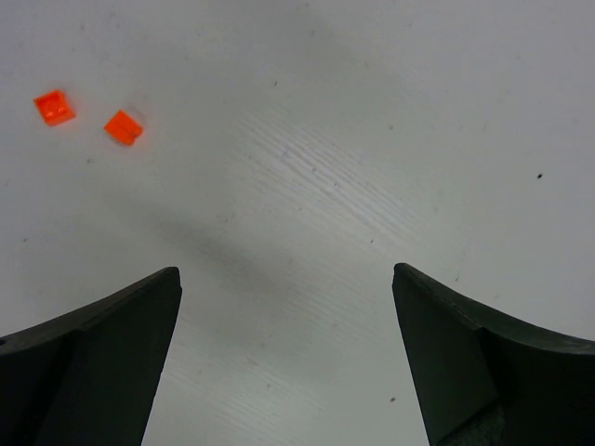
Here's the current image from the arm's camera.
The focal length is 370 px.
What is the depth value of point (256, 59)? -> 24.5 centimeters
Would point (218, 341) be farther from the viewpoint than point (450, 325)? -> Yes
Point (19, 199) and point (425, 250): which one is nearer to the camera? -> Point (19, 199)
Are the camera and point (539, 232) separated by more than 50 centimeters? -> No
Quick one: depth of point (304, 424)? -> 26.5 centimeters
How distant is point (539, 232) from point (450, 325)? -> 24.8 centimeters
